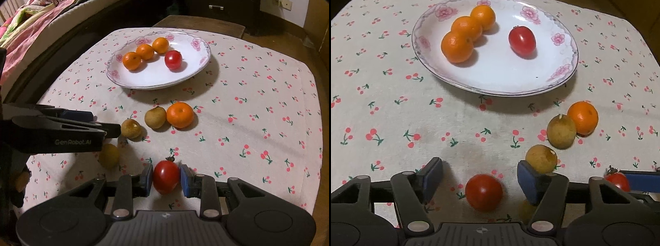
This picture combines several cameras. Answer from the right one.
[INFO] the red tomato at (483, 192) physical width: 29 mm
